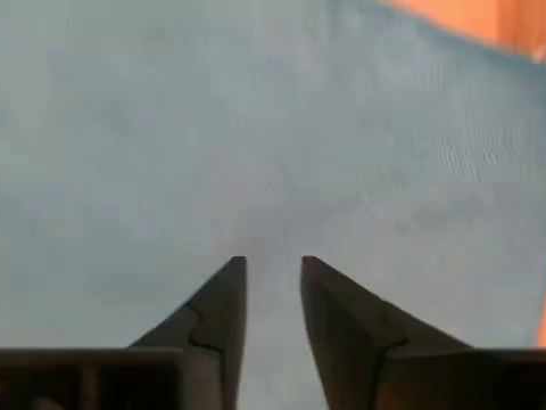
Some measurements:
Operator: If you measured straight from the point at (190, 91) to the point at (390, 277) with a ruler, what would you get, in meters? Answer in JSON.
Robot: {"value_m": 0.131}
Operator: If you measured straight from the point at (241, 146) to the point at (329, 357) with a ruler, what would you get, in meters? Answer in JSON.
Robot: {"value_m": 0.105}
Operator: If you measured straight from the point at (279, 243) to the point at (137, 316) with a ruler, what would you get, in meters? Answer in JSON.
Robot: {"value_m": 0.072}
